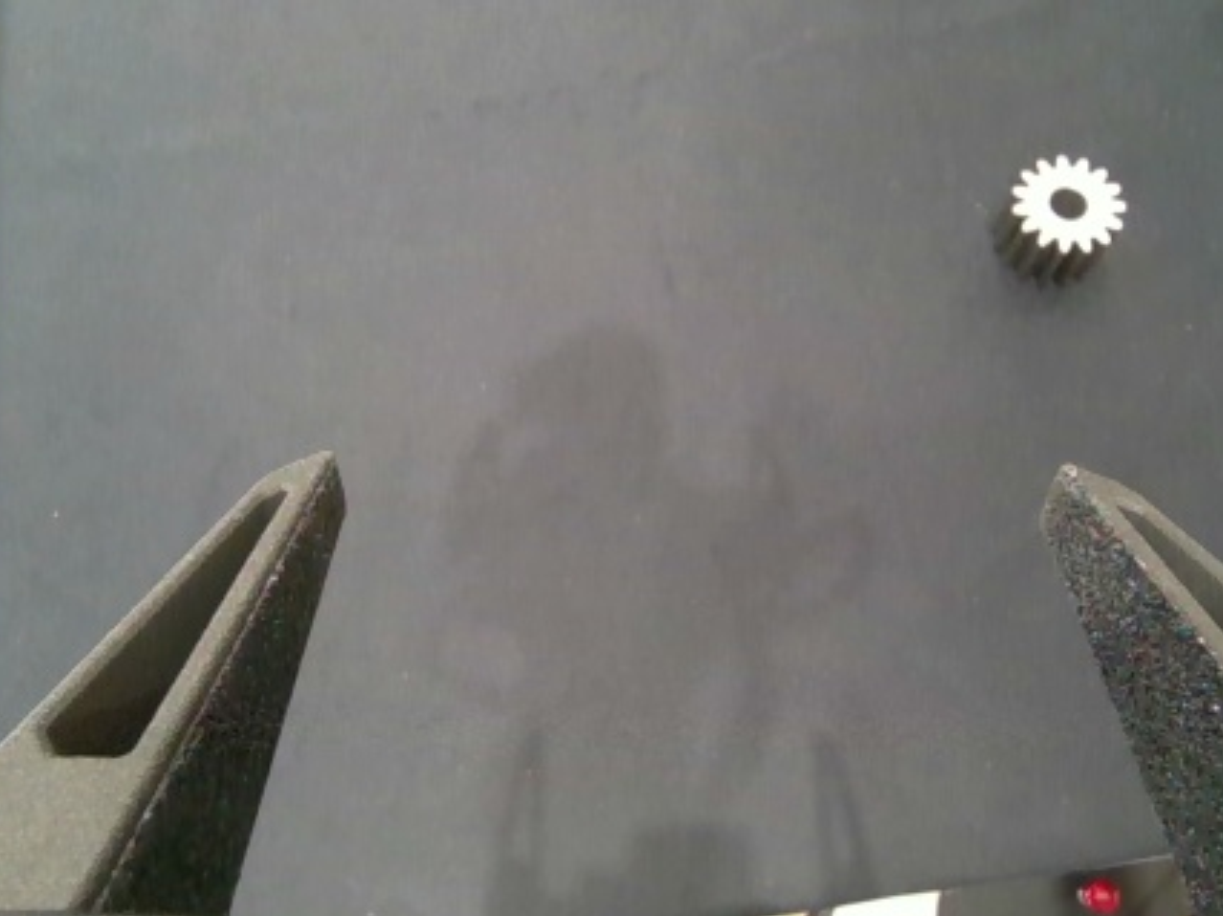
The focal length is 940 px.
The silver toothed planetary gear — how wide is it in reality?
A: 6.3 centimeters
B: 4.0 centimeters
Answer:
B
